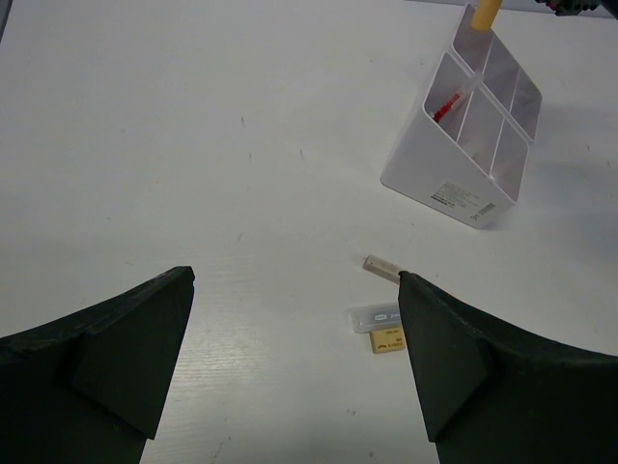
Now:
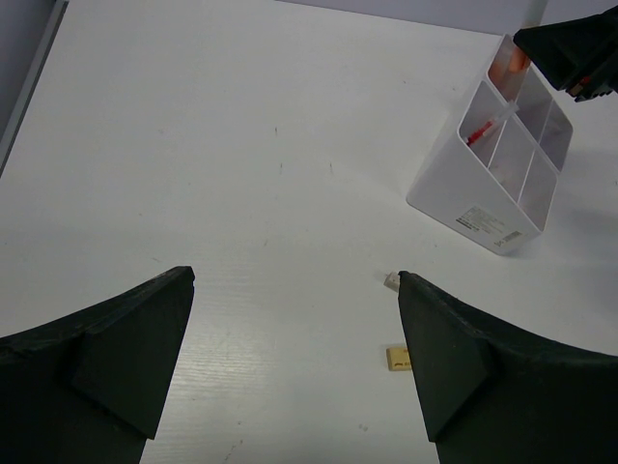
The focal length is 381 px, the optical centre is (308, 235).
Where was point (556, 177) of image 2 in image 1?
[527, 146]
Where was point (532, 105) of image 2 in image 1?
[499, 75]
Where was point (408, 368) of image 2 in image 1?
[392, 350]
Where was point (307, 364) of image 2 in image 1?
[290, 355]
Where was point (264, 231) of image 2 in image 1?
[237, 224]
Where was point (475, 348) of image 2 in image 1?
on the gripper
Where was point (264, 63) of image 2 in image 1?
[225, 51]
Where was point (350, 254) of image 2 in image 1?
[326, 240]
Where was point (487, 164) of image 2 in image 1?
[455, 139]
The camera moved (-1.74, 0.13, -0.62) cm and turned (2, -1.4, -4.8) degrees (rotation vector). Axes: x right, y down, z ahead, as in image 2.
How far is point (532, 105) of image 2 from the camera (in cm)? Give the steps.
Match in image 1: (499, 75)
Lens distortion: small
With the camera's turn undone = (499, 75) rotated by (-2, 1.4, 4.8) degrees = (520, 105)
Parallax in x = 520 − 532 = -12 px
Pixels from centre = 520 − 308 = 212 px
Depth = (focal length × move right − pixels from centre × move ahead) ÷ parallax = (381 × (-1.74) − 212 × (-0.62)) ÷ (-12) = (-662.94 − (-131.44)) ÷ (-12) = -531.5 ÷ (-12) = 44.3 cm
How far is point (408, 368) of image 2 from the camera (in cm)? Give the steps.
Match in image 1: (392, 350)
Lens distortion: small
With the camera's turn undone = (392, 350) rotated by (-2, 1.4, 4.8) degrees = (392, 373)
Parallax in x = 392 − 408 = -16 px
Pixels from centre = 392 − 308 = 84 px
Depth = (focal length × move right − pixels from centre × move ahead) ÷ parallax = (381 × (-1.74) − 84 × (-0.62)) ÷ (-16) = (-662.94 − (-52.08)) ÷ (-16) = -610.86 ÷ (-16) = 38.2 cm
